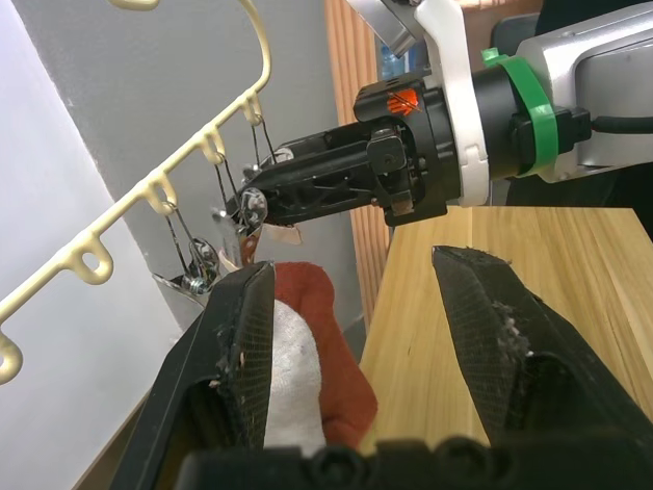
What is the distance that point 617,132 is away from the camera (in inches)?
5.72

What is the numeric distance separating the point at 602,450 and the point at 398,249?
0.472 m

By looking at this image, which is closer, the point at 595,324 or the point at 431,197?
the point at 431,197

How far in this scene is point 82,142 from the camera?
0.810 meters

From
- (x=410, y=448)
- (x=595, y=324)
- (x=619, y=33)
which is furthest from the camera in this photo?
(x=595, y=324)

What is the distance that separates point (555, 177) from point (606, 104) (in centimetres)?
3.3

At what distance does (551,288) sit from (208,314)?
440 mm

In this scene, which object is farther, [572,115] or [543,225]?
[543,225]

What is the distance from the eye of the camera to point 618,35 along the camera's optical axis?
0.142 metres

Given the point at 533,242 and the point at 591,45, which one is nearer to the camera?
the point at 591,45

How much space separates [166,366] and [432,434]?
30.5 cm

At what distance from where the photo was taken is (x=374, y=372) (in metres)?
0.367

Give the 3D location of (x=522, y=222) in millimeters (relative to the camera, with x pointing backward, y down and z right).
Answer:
(-521, -30, 254)

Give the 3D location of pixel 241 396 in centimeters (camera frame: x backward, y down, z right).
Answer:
(-6.8, 2.5, -1.4)

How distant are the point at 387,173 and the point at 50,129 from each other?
86.9 centimetres

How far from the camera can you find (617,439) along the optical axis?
54 millimetres

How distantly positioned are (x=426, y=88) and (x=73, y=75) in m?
0.799

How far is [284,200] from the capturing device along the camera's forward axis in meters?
0.166

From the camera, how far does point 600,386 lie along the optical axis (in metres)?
0.060

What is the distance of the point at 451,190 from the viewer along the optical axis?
0.554 feet

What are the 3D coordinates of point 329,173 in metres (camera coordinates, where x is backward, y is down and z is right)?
(-0.158, -0.028, 0.001)

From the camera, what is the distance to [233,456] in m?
0.056

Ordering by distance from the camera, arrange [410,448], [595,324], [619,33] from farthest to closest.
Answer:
1. [595,324]
2. [619,33]
3. [410,448]
